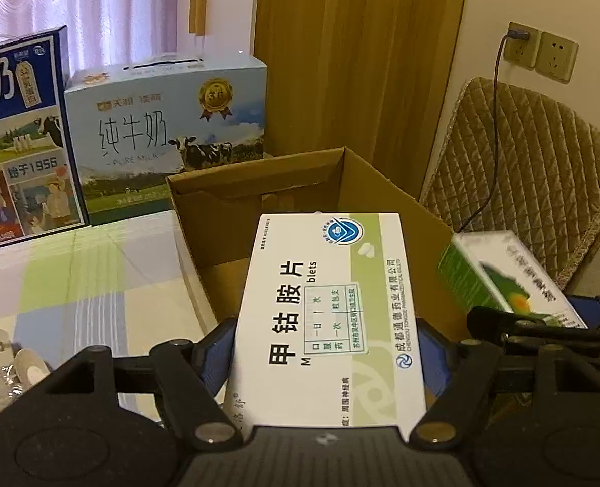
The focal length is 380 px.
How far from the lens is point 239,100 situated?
0.48 m

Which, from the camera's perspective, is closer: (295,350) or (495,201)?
(295,350)

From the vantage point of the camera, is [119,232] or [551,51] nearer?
[119,232]

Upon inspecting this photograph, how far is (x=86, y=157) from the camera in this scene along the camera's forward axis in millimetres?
433

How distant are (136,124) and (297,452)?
0.48 meters

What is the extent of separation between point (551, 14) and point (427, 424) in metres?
0.82

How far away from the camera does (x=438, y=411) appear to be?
66mm

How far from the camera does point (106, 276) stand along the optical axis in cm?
42.2

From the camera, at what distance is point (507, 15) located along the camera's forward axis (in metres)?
0.61

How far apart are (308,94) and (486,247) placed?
1.827 feet

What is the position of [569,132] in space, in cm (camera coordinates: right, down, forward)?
(48.6, -20.0, 53.6)

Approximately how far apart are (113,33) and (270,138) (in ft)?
2.91

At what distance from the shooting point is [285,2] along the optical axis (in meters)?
0.55

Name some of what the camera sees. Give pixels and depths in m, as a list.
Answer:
- checked tablecloth [75,283]: 0.406 m
- open cardboard box [380,192]: 0.398 m
- white-and-green tablet box [329,314]: 0.144 m

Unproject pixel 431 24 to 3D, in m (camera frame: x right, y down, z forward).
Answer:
(0.283, -0.487, 0.697)

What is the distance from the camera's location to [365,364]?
0.13 meters

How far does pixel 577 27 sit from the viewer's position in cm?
48.1

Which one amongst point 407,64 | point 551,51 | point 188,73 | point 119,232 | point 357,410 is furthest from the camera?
point 407,64
